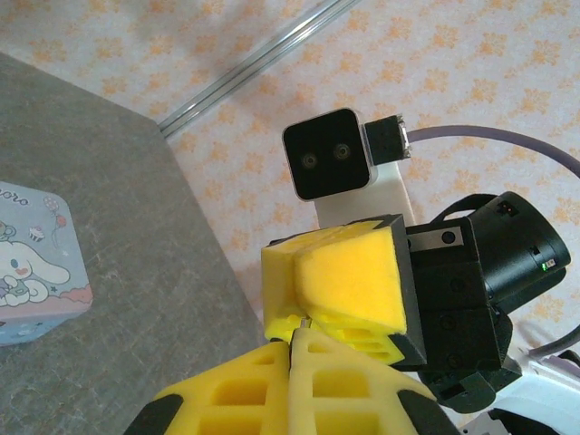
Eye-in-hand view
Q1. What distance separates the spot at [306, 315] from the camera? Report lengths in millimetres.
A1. It's roughly 100 millimetres from the lens.

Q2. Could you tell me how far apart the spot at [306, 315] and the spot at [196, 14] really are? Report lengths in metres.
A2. I get 0.702 metres.

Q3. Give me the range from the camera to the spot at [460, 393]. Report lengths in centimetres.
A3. Its depth is about 24.0 centimetres.

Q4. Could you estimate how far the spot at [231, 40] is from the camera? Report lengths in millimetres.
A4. 758 millimetres.

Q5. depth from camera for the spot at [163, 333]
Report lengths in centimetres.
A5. About 50.9 centimetres from the camera.

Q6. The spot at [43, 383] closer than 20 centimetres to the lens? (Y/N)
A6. N.

